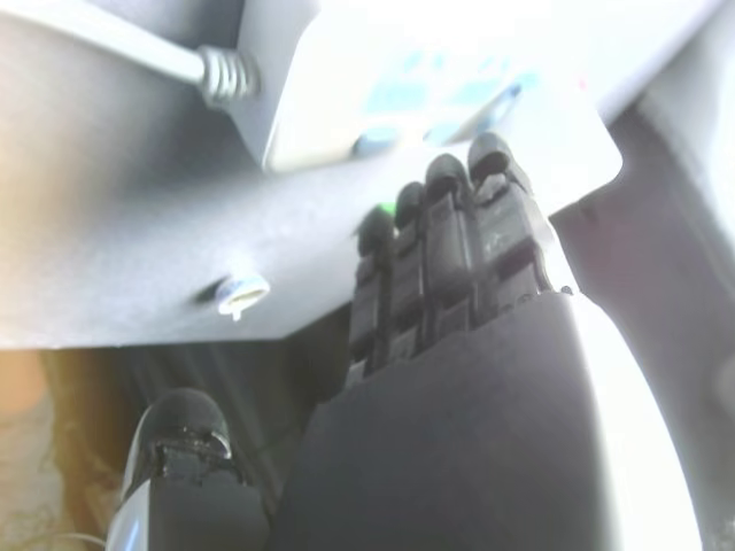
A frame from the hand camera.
Tell me how far it is between the point at (188, 162) and the point at (672, 365). Use centimetres.
Answer:
64.9 centimeters.
Tell me the distance from the viewpoint to the point at (691, 268). Use centimetres.
Answer:
53.6 centimeters.
is the point at (191, 64) further away than 6 centimeters from cam
Answer:
Yes.
Is it the point at (115, 290) or the point at (672, 365) that's closer to the camera?
Answer:
The point at (115, 290).
From this vantage point, how far off is the point at (32, 269) (centimetres)?
Answer:
16.6 centimeters.
So how far away from us is the point at (261, 22) in this picture (centimetres)?
Answer:
10.4 centimeters.
